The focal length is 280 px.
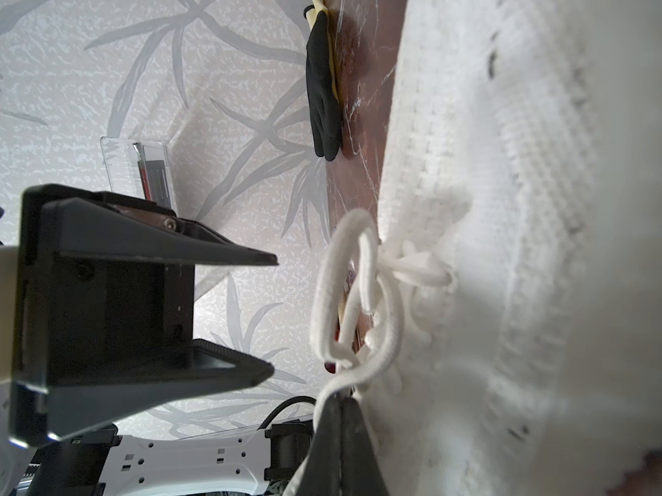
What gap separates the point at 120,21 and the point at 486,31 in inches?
28.40

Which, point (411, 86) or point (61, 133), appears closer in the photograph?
point (411, 86)

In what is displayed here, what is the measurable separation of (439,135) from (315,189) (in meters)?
0.574

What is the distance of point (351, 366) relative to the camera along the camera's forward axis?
0.093m

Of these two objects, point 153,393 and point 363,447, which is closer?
point 363,447

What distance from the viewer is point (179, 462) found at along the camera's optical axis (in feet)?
1.168

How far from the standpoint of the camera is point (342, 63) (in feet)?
1.083

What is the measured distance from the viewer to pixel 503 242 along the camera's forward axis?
0.196 feet

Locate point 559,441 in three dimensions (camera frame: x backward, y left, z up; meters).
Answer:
(-0.059, -0.050, -0.040)

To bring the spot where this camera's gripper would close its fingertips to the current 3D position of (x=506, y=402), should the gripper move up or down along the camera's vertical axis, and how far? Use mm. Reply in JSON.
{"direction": "up", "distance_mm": 16}

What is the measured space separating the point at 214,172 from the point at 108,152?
18.2cm

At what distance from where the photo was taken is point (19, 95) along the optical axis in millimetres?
539

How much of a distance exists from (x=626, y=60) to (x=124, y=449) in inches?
19.81

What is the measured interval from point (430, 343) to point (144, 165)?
1.843ft

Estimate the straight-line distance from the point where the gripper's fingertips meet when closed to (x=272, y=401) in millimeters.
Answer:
792

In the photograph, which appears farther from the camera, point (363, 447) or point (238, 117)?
point (238, 117)

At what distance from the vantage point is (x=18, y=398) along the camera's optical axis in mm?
115

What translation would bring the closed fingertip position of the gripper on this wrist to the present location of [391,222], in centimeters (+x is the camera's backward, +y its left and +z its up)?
(-0.6, -2.0, 5.9)

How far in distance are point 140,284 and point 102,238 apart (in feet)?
0.155

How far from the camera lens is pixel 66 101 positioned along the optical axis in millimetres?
551

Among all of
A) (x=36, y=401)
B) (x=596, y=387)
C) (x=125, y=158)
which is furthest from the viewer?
(x=125, y=158)

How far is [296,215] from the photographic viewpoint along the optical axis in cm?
66.2

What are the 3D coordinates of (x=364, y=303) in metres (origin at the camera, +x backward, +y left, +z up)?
(-0.091, -0.011, -0.017)

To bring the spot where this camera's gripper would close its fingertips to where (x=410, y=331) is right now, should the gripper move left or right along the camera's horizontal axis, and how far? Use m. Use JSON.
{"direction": "right", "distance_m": 0.024}

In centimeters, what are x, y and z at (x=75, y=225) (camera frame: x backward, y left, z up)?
(-11.0, 9.8, 0.8)

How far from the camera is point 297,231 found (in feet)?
2.207

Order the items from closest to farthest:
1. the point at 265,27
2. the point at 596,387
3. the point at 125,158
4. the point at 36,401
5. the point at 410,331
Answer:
the point at 596,387 < the point at 410,331 < the point at 36,401 < the point at 125,158 < the point at 265,27
